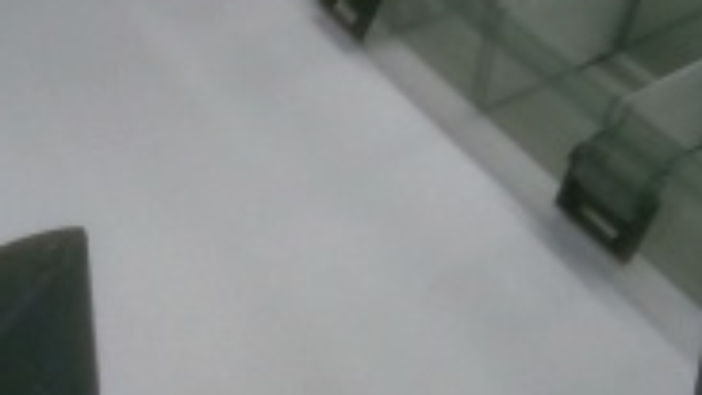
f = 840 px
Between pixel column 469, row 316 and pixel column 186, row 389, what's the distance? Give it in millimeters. roughly 75 mm
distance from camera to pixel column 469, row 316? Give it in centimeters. roughly 21.9 cm
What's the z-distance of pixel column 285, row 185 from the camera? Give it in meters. roughly 0.246 m
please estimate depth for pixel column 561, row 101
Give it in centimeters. roughly 23.1 cm
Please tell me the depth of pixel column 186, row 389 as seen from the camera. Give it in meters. roughly 0.198 m
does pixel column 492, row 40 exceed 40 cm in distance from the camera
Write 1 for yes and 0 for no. 0
